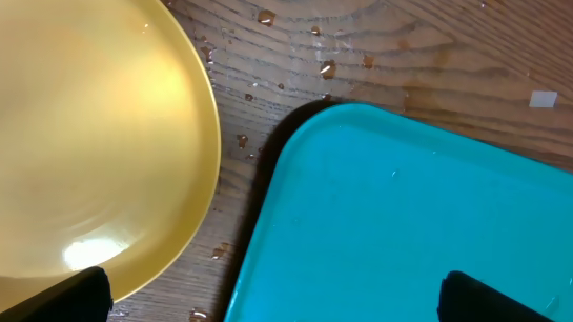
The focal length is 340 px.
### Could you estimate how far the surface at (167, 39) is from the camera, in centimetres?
16.4 cm.

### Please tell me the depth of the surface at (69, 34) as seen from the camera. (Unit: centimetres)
16.0 cm.

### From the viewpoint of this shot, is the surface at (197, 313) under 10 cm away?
No.

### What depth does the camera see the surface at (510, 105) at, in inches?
10.3 in.

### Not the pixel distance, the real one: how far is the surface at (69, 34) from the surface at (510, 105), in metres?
0.291 m.

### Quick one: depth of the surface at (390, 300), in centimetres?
27.4 cm.

